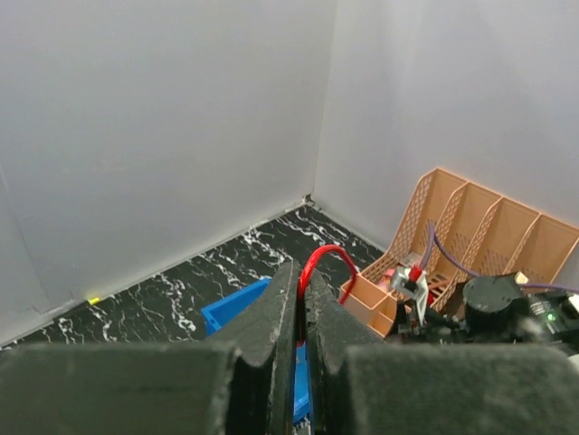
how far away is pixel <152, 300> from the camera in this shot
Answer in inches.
roughly 34.7 in
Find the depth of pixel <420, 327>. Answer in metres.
roughly 0.506 m
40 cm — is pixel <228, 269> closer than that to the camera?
no
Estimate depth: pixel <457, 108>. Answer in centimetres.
roughly 83.2 cm
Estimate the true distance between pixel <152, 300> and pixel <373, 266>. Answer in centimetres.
roughly 50.6 cm
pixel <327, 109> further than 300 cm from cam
no
